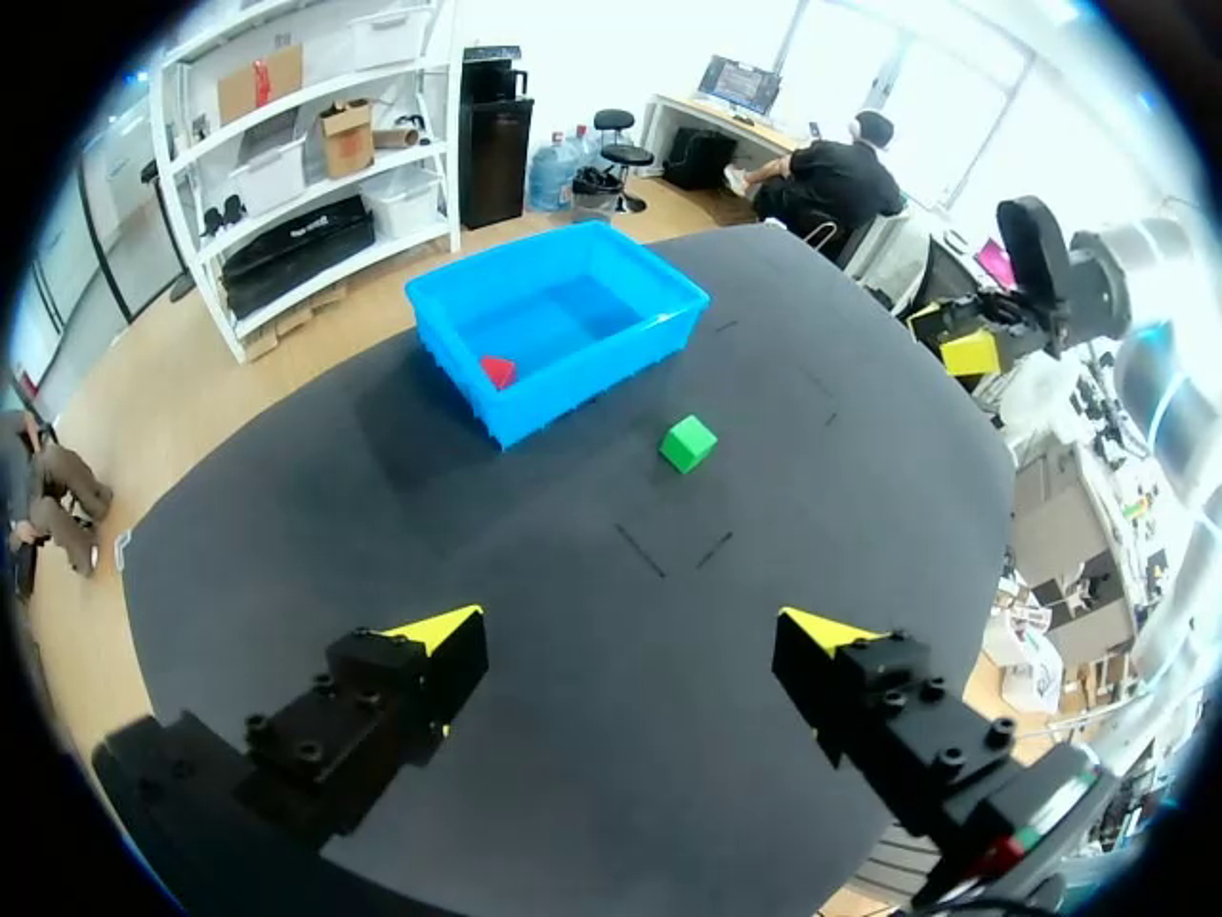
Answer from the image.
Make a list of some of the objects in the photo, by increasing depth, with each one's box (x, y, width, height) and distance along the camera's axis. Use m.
red block: [479, 355, 37, 35], 0.298 m
green cube: [661, 415, 57, 59], 0.307 m
blue plastic bin: [405, 224, 303, 225], 0.398 m
white plastic container: [361, 166, 80, 73], 1.146 m
water bottle: [527, 132, 50, 80], 1.616 m
water bottle: [571, 124, 29, 44], 1.651 m
black stool: [594, 109, 61, 103], 1.667 m
black backpack: [663, 128, 74, 63], 2.080 m

